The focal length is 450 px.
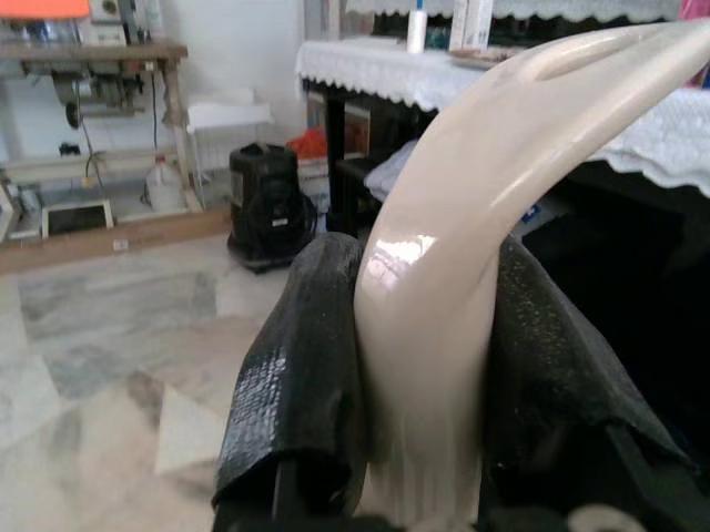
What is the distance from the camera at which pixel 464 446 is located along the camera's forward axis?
6.8 cm

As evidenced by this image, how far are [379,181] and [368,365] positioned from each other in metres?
0.973

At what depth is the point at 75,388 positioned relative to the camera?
42.42 inches

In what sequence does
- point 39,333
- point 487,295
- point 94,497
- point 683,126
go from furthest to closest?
point 39,333
point 94,497
point 683,126
point 487,295

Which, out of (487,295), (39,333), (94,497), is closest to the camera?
(487,295)

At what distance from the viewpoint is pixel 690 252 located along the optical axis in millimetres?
774

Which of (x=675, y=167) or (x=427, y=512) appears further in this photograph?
(x=675, y=167)

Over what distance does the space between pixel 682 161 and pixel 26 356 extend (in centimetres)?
146.5

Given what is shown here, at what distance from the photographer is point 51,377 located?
111.0 cm

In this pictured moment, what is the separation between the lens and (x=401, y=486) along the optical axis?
7.1 cm

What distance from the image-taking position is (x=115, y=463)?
905 mm

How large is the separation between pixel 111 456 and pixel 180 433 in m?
0.135

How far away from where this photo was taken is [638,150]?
2.040 ft

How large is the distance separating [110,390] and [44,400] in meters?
0.140

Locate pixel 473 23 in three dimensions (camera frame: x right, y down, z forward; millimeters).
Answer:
(261, -518, 986)

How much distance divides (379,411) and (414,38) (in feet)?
3.872

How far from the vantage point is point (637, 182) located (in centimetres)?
67.1

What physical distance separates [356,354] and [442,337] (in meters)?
0.013

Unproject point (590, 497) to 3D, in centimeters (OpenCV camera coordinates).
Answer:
(4.4, 4.4, 8.3)

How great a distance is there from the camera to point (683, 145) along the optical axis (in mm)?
575

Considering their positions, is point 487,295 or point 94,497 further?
point 94,497

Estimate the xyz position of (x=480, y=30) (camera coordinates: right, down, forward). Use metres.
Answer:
(0.277, -0.501, 0.982)
